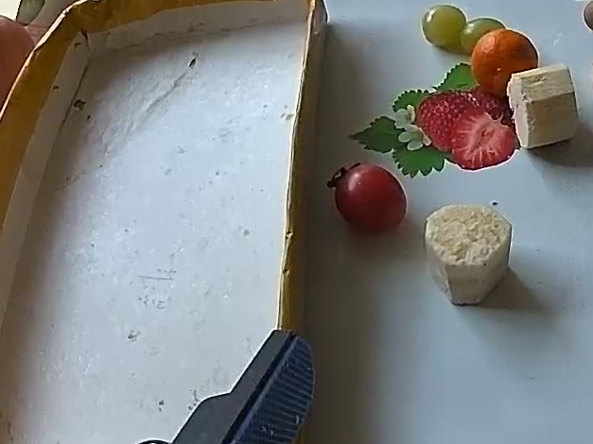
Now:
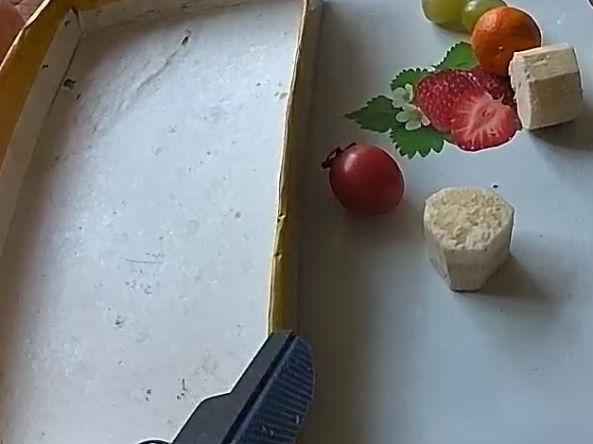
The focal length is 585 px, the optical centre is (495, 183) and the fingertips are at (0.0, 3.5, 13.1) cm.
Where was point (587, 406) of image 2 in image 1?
[584, 413]
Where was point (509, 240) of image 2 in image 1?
[507, 255]
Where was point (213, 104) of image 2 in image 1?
[220, 125]
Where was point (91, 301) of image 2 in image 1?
[103, 316]
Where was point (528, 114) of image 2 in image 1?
[526, 134]
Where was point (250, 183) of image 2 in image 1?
[257, 202]
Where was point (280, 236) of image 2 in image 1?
[287, 253]
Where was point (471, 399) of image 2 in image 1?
[472, 406]
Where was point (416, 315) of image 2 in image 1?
[418, 327]
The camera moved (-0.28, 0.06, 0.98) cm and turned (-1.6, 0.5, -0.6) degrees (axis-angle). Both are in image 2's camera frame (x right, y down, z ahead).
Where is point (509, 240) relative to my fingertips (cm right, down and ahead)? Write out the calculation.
In image 1: (507, 255)
Lens distortion: small
With the camera's turn undone = (507, 255) rotated by (1.6, -0.5, 0.6) degrees = (501, 239)
Disparity in x = 501 - 509 = -8 px, too small to triangulate
Depth ≈ 23.0 cm
Right of the camera = (x - centre x) · depth / focal length = (509 - 495) · 23.0 / 585 = 0.6 cm
Down from the camera = (y - centre y) · depth / focal length = (240 - 183) · 23.0 / 585 = 2.2 cm
From the fingertips = (right, down, depth) - fingertips = (0.6, 2.2, 23.0) - (0.0, 3.5, 13.1) = (0.6, -1.3, 9.9) cm
Between the fingers? no
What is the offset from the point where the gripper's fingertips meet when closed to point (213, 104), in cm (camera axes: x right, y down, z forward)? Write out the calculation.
In image 1: (220, 125)
Lens distortion: too large to triangulate
Depth ≈ 28.8 cm
Right of the camera ≈ -15.3 cm
Down from the camera ≈ -4.3 cm
From the fingertips = (right, down, depth) - fingertips = (-15.3, -4.3, 28.8) - (0.0, 3.5, 13.1) = (-15.3, -7.8, 15.7) cm
Between the fingers? no
